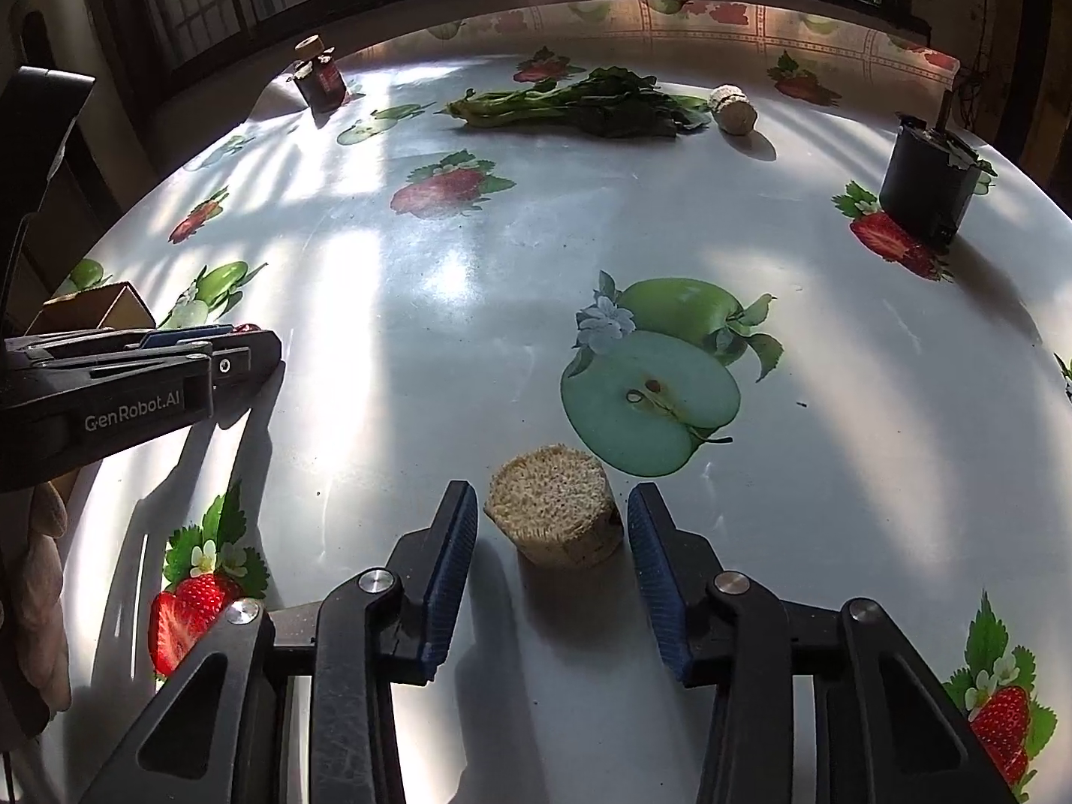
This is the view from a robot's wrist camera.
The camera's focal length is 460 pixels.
The physical width of the tan cork-like cylinder comes out to 2.8 cm.
From the lens, the tan cork-like cylinder is about 10.6 cm away.
